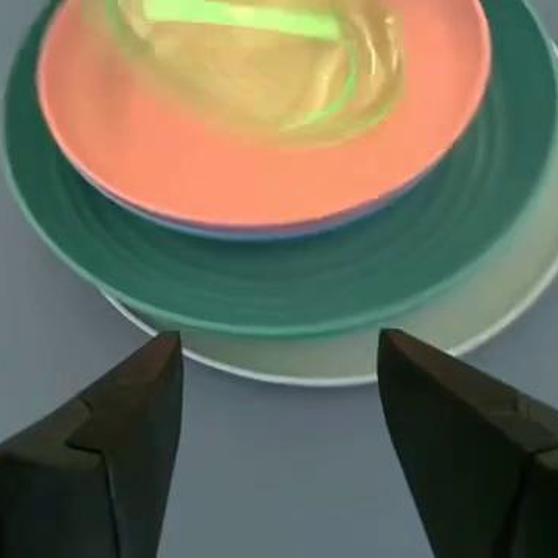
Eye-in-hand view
Input: In an unaltered print of this photo, which half, left or right, should you tell a friend to check for the part of the large cream plate at (509, 295)?
Output: right
Input: In a horizontally flipped, selfie-style version of this photo, is the large cream plate at (509, 295) on the right or left?
Output: left
